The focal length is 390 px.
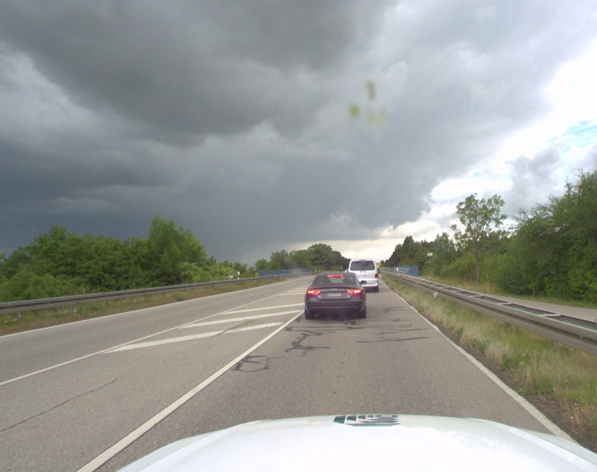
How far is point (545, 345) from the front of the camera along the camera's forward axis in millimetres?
5449

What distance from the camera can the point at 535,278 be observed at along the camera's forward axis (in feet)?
55.8

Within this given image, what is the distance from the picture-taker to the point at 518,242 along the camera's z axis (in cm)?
1617

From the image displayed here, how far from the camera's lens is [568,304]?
12621 millimetres

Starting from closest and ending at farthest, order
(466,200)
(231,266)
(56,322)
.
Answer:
(56,322) < (466,200) < (231,266)

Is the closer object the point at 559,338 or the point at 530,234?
the point at 559,338

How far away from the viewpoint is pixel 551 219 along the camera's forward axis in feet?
48.2

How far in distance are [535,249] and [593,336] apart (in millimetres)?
14393

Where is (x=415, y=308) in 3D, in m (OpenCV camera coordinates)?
(4.18, 2.55, 13.37)

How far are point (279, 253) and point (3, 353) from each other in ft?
230

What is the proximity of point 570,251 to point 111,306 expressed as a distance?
1729 cm

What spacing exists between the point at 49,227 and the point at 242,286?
1256 cm

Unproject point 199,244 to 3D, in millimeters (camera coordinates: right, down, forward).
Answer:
(-8346, 840, 36476)

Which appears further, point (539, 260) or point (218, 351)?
point (539, 260)

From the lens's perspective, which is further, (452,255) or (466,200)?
(452,255)

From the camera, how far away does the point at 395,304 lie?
15.2 metres

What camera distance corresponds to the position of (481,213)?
84.0 feet

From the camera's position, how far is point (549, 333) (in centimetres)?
493

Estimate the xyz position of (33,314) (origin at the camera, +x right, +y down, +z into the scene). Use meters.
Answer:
(-7.73, 2.37, 13.06)

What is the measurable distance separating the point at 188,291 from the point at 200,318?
10.8m

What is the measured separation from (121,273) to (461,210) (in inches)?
869

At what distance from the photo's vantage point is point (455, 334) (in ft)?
25.6

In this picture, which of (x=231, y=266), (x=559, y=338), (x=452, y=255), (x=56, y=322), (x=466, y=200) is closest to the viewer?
(x=559, y=338)
